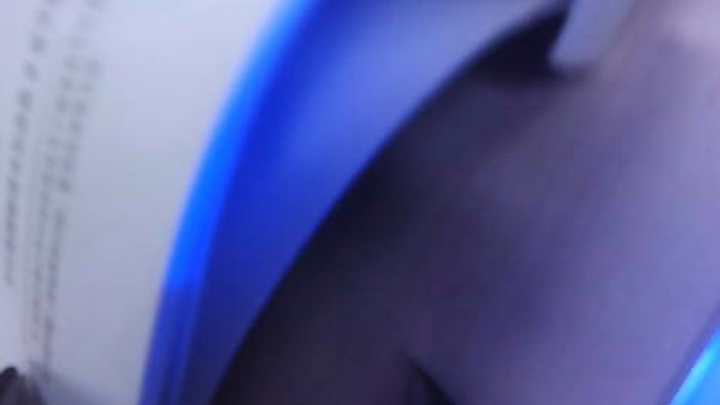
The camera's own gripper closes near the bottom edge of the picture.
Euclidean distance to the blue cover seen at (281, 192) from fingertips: 36 millimeters
